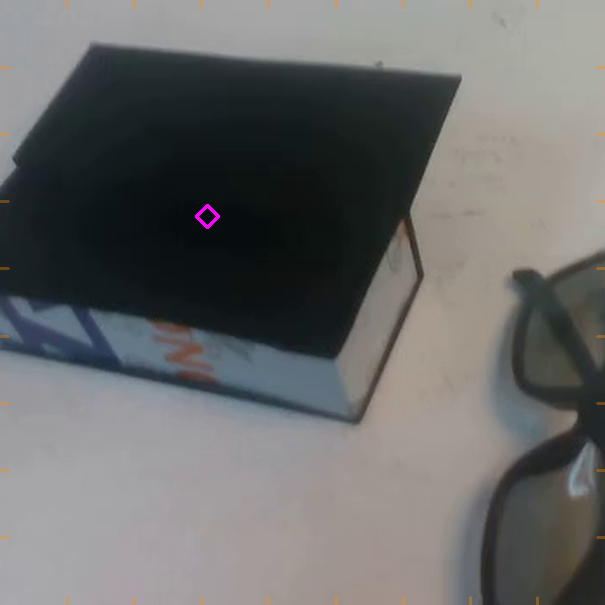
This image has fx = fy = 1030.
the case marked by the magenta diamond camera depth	36.4cm
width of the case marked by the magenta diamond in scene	16.1cm
